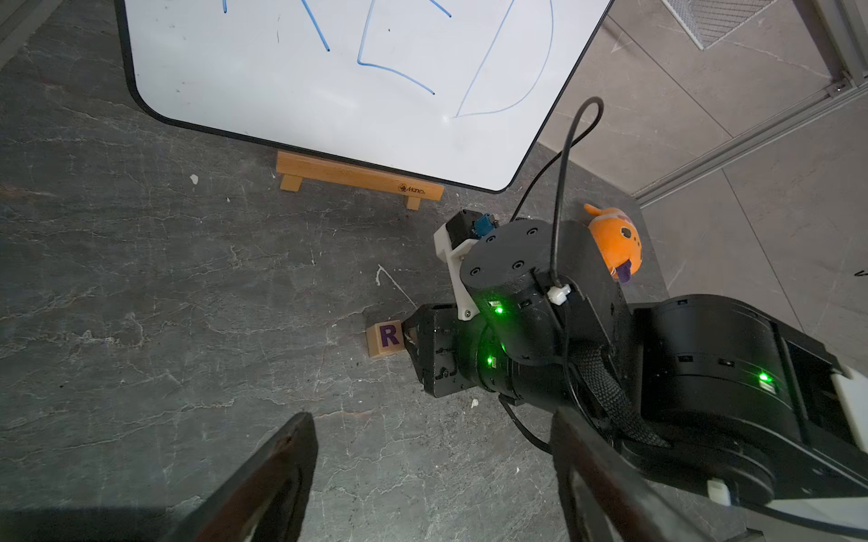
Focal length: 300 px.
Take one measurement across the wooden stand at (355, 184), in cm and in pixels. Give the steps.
Physical size ≈ 18.2 cm
Edge pixels: (276, 169), (437, 200)
Size in pixels = √((437 - 276)² + (200 - 169)²) = 164 px
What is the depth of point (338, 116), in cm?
30.3
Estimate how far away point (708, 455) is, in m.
0.132
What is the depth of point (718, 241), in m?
0.725
